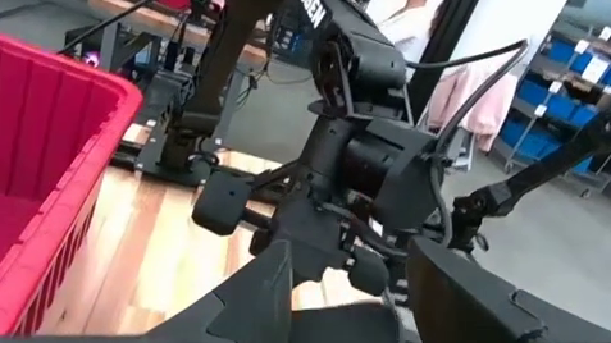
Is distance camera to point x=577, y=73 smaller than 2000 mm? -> no
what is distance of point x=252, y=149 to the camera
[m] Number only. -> 2.962
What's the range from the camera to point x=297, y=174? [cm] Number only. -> 37.1
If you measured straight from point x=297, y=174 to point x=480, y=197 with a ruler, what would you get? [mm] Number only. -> 601
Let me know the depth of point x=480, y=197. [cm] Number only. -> 84.3
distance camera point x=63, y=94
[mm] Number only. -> 513
